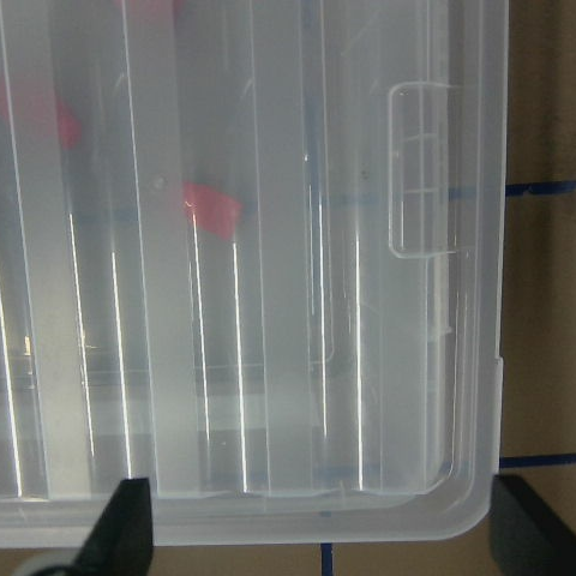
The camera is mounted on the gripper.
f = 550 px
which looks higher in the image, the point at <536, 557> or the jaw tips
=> The jaw tips.
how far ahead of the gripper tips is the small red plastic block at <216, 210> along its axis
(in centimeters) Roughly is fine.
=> 22 cm.
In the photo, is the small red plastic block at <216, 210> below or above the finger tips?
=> Above.
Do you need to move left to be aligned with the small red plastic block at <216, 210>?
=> Yes.
